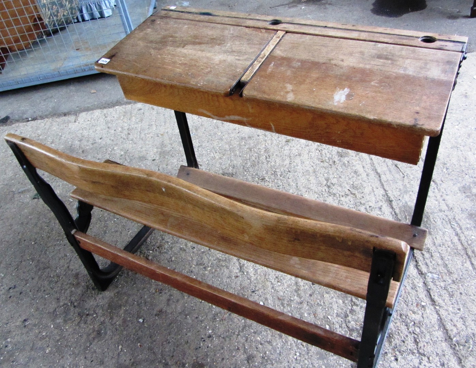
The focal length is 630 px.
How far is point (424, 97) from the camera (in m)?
1.487
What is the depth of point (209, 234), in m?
1.644
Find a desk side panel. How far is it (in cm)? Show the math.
Pixel: (281, 118)
Edge pixels: (120, 82), (419, 149)
Apparent size = √((419 − 120)² + (149 − 82)²) = 306 px
Actual size ≈ 77.5 cm
Distance from the camera = focal length × actual size / apparent size = 630 × 77.5 / 306 = 159.6 cm
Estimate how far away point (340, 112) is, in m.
1.485
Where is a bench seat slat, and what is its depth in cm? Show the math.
Pixel: (251, 252)
Edge pixels: (73, 193), (394, 297)
Apparent size = √((394 − 73)² + (297 − 193)²) = 337 px
Actual size ≈ 85.6 cm
Distance from the camera = focal length × actual size / apparent size = 630 × 85.6 / 337 = 160.0 cm
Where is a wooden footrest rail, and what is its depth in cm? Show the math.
Pixel: (225, 300)
Edge pixels: (74, 235), (356, 353)
Apparent size = √((356 − 74)² + (353 − 235)²) = 306 px
Actual size ≈ 79.7 cm
Distance from the camera = focal length × actual size / apparent size = 630 × 79.7 / 306 = 164.1 cm
